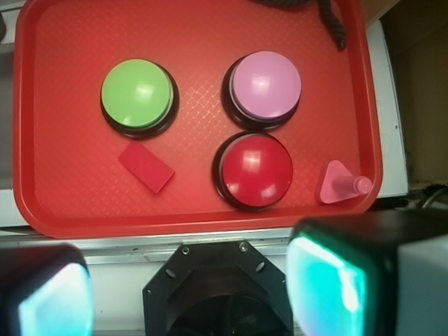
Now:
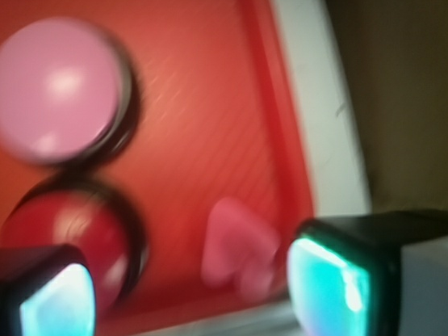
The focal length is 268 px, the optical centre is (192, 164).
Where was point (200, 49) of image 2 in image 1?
[328, 82]
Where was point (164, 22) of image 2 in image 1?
[311, 64]
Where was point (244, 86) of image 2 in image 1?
[349, 105]
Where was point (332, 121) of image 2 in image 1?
[391, 131]
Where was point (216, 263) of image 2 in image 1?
[325, 195]
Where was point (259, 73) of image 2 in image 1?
[357, 99]
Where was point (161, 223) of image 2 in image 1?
[297, 168]
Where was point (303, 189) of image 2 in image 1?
[375, 162]
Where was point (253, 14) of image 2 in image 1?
[357, 69]
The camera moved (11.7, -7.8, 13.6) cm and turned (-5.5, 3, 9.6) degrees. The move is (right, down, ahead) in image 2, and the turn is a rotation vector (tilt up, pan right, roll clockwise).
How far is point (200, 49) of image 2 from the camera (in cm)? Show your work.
Match in image 1: (328, 82)
Lens distortion: small
Without the rotation = (328, 82) rotated by (5.5, -3, -9.6) degrees = (298, 34)
Parallax in x = 298 - 200 = 98 px
Pixels from centre = 298 - 192 = 106 px
Depth = (focal length * move right - pixels from centre * move ahead) / parallax = (268 * 11.7 - 106 * 13.6) / 98 = (3135.6 - 1441.6) / 98 = 1694 / 98 = 17.3 cm
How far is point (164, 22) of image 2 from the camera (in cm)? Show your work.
Match in image 1: (311, 64)
Lens distortion: small
Without the rotation = (311, 64) rotated by (5.5, -3, -9.6) degrees = (279, 18)
Parallax in x = 279 - 164 = 115 px
Pixels from centre = 279 - 192 = 87 px
Depth = (focal length * move right - pixels from centre * move ahead) / parallax = (268 * 11.7 - 87 * 13.6) / 115 = (3135.6 - 1183.2) / 115 = 1952.4 / 115 = 17.0 cm
